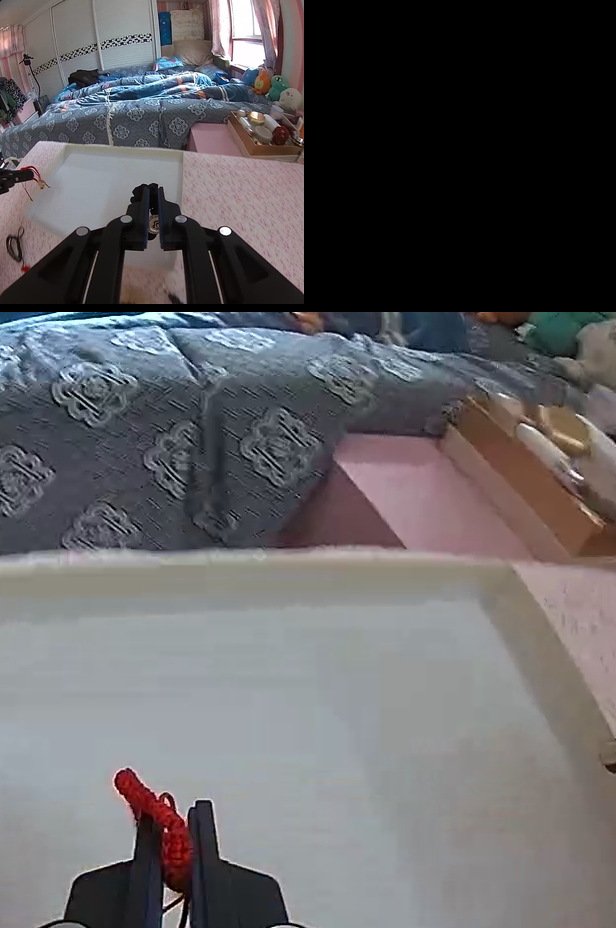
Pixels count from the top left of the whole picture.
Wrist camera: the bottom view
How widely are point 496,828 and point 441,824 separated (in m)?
0.032

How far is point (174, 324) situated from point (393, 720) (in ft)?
2.217

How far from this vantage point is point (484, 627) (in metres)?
0.367

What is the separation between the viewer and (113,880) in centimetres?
8.7

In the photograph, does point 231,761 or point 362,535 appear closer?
point 231,761

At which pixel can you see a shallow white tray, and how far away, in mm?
(539, 627), 349 mm

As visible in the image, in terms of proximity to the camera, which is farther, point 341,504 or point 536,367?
point 536,367

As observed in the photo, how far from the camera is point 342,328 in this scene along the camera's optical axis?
2.704 feet

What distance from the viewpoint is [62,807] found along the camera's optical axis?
0.697 ft

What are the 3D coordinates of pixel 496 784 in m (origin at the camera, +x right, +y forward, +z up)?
(0.098, 0.292, -0.080)

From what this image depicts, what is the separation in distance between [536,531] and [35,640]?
1.781ft

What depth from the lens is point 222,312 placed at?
2.544ft

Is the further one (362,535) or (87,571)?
(362,535)

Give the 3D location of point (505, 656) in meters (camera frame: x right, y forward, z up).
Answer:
(0.122, 0.357, -0.020)

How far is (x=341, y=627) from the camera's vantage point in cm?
32.6

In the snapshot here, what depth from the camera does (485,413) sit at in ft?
2.194

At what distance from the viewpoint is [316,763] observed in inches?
10.46

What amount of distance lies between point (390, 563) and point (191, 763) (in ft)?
0.510

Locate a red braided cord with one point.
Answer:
(149,798)
